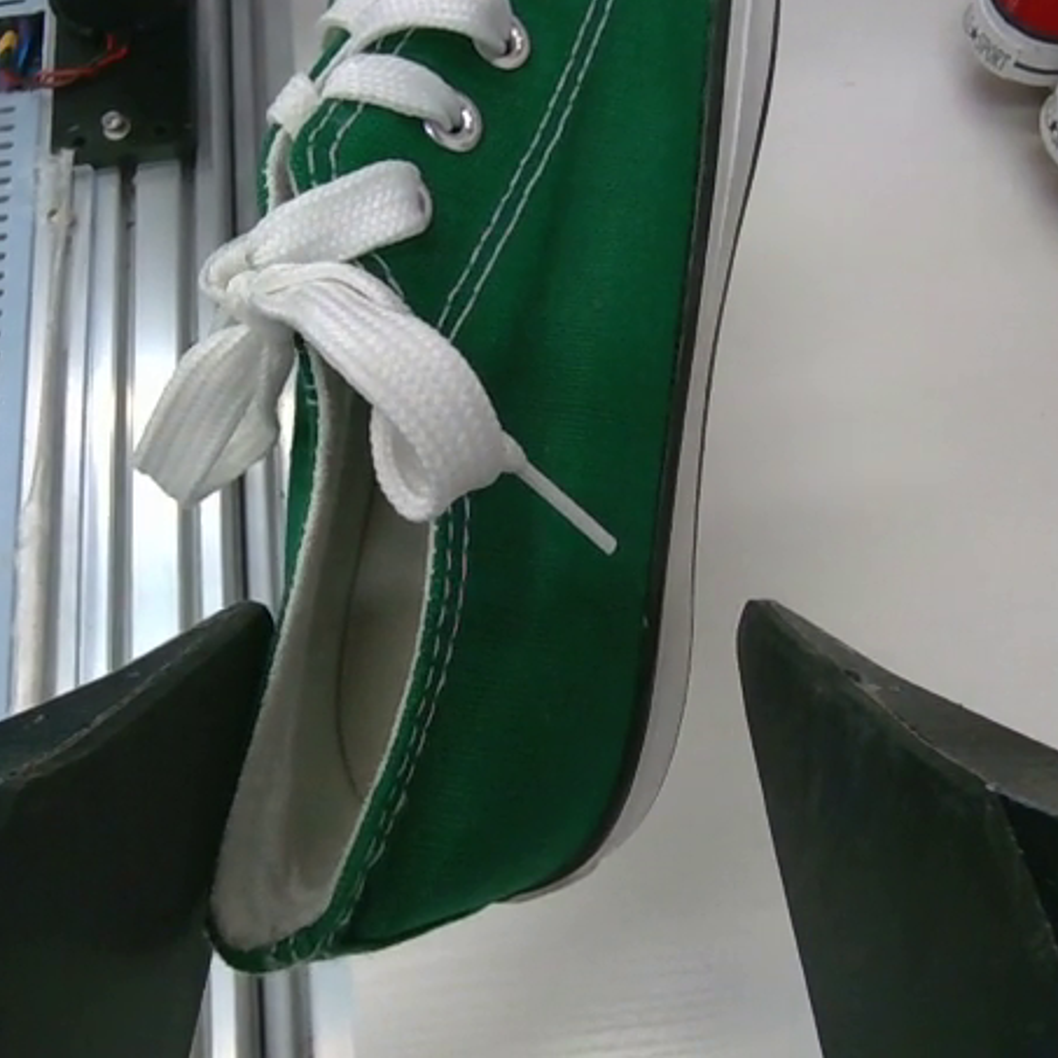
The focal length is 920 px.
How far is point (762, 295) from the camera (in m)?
0.41
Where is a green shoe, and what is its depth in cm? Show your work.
Position in the image: (514, 152)
Opposite edges: (159, 405), (696, 479)
Apparent size = √((696 - 159)² + (479 - 405)²) = 542 px
Actual size ≈ 8.3 cm
Depth = focal length × actual size / apparent size = 920 × 8.3 / 542 = 14.1 cm
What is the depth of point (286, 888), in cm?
11.7
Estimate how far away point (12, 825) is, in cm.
7.3
